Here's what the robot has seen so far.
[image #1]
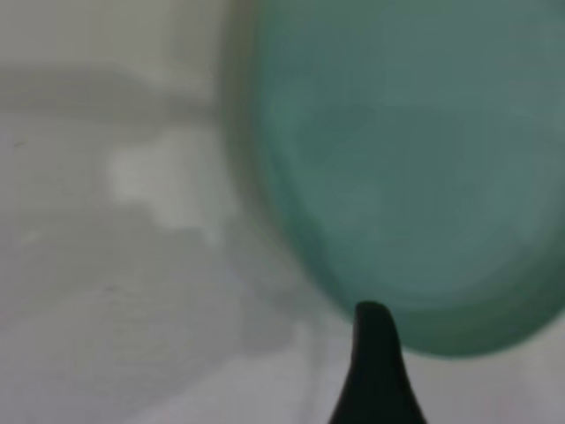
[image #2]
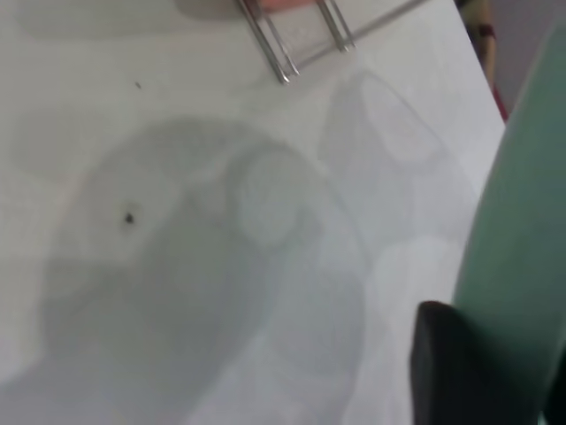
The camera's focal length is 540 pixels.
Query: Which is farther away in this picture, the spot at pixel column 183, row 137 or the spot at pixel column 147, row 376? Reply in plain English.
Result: The spot at pixel column 183, row 137 is further.
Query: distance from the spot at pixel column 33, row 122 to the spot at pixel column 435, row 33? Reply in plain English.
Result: Looks like 43.8 centimeters.
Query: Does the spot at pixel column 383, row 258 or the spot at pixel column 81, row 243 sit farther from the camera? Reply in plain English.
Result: The spot at pixel column 383, row 258 is the more distant one.
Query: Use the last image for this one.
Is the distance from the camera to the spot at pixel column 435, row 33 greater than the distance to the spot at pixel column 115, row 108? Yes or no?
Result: yes
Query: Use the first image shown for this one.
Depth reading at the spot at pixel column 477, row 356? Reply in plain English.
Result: That's 25.5 centimeters.
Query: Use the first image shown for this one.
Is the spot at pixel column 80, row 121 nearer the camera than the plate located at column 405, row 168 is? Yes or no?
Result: yes
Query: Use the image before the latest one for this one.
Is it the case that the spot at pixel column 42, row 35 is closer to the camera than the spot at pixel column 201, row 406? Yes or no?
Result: yes
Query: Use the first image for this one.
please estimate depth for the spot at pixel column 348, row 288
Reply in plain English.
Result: 22.5 centimeters, roughly.
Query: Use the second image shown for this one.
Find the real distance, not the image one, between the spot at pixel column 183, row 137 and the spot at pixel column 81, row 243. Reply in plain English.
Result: Looks like 7.7 centimeters.
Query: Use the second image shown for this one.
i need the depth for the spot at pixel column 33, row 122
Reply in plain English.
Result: Around 20.7 centimeters.
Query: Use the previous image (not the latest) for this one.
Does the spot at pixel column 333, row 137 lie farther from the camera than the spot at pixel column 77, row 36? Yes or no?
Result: yes
